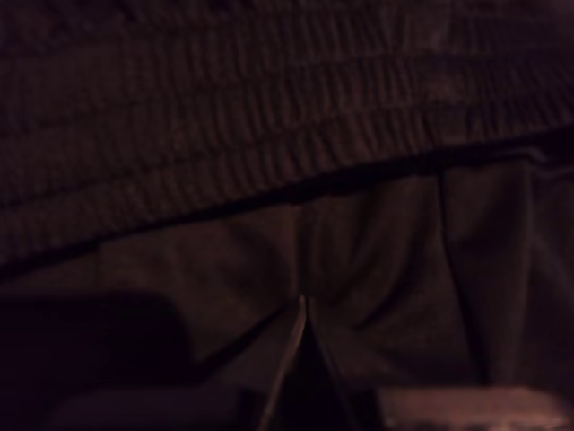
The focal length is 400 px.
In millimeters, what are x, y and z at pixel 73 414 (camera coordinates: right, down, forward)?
(-30, 25, 54)

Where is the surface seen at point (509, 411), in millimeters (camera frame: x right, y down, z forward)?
(28, 24, 53)

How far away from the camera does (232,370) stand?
8.6 centimetres

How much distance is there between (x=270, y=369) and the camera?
0.086m

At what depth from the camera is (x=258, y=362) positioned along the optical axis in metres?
0.089

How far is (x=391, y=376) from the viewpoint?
82mm

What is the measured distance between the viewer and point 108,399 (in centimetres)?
5.7

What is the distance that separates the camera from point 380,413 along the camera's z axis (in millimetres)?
54

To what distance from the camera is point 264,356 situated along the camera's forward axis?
0.299 ft

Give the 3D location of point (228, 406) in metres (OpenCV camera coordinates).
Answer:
(-0.009, 0.025, 0.055)

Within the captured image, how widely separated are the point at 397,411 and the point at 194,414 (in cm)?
2.7

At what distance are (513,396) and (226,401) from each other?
0.129ft

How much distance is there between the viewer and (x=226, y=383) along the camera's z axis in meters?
0.081

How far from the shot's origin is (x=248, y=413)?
0.060 meters
